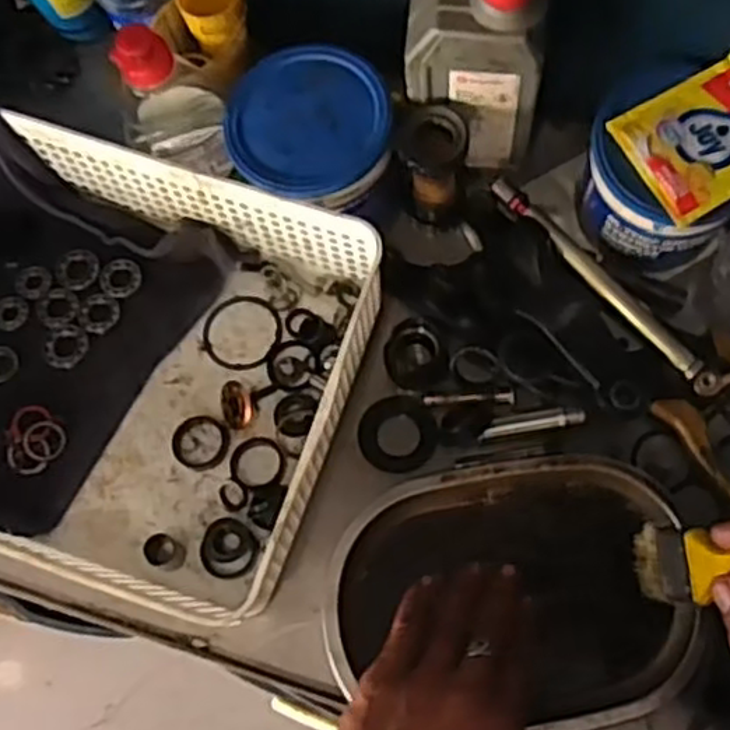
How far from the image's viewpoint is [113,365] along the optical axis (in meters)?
0.597

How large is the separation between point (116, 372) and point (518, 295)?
26.7 cm

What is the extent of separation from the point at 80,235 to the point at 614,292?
0.367m

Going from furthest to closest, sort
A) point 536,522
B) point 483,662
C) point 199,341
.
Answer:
point 199,341
point 536,522
point 483,662

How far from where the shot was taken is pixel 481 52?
49.0 centimetres

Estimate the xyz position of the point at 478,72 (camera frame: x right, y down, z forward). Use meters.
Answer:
(0.066, -0.169, 0.505)

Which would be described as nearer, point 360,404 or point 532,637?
point 532,637

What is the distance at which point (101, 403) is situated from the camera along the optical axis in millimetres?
592

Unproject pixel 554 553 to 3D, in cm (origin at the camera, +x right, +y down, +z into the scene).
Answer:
(11.7, 11.6, 53.8)

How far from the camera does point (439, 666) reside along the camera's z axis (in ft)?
1.531

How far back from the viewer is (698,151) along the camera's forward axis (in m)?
0.508

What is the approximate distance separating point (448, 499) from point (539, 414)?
7.9 centimetres

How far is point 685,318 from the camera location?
580 mm

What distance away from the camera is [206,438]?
1.892 ft

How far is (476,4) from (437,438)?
26.3cm

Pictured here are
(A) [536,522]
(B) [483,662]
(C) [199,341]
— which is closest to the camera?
(B) [483,662]

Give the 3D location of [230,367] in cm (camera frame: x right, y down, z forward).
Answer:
(-8.8, 0.1, 59.4)

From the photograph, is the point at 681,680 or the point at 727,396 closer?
the point at 681,680

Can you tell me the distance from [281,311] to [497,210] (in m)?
0.161

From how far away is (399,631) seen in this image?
48.5cm

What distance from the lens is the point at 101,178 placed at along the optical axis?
60.2 cm

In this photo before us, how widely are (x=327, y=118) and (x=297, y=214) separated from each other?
62 millimetres

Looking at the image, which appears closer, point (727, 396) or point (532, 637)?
point (532, 637)
